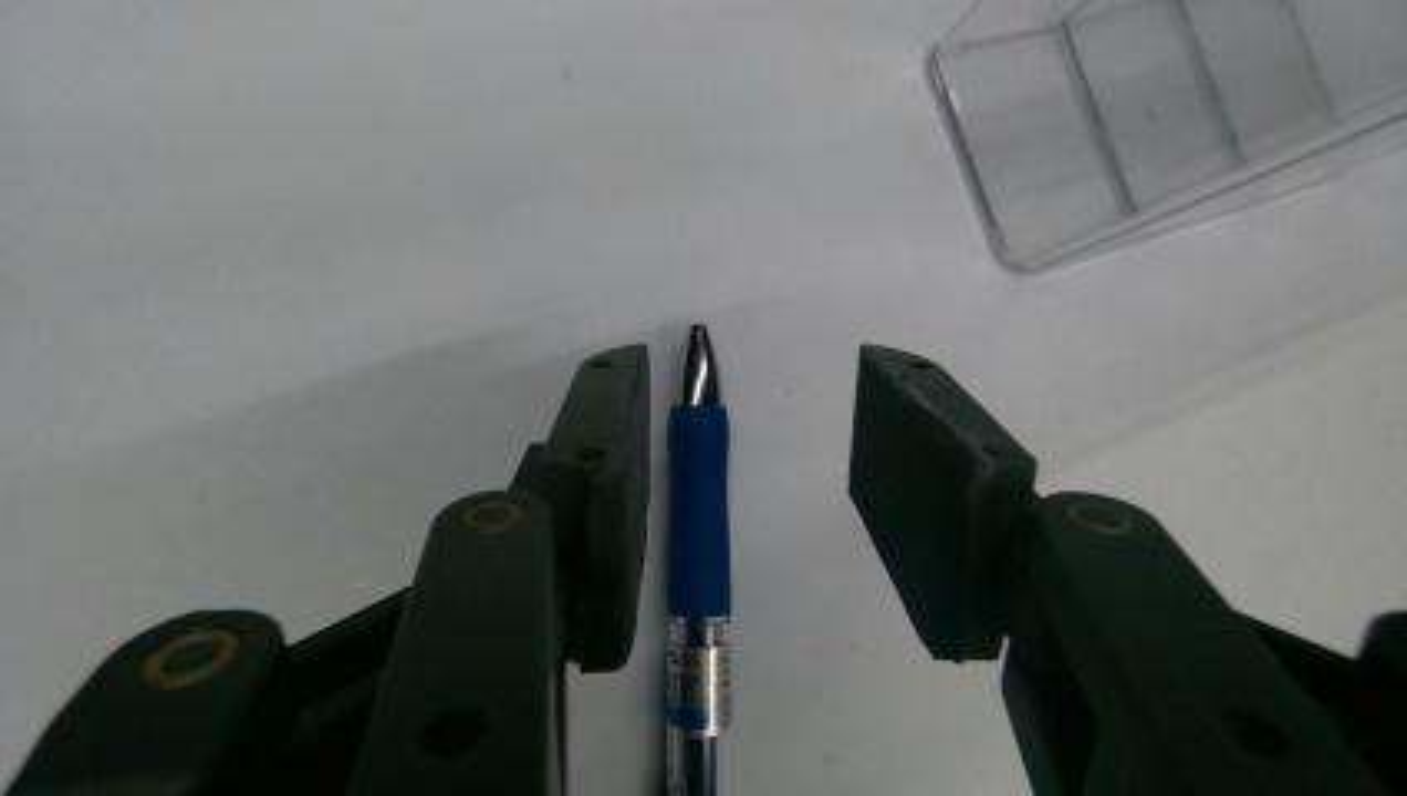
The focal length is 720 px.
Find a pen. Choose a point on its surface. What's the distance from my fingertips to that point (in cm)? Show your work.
Where the fingertips would meet: at (765, 446), depth ≈ 11.4 cm
Pen: at (701, 582), depth ≈ 13.2 cm
Ahead = object depth - fingertip depth = 13.2 - 11.4 = 1.8 cm
Right of the fingertips ≈ -1.0 cm
Down from the fingertips ≈ 2.6 cm
Straight-line distance = √(ahead² + right² + down²) = √(1.8² + (-1.0)² + 2.6²) = 3.3 cm
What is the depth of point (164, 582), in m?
0.119
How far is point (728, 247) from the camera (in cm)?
15.3
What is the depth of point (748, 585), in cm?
14.5
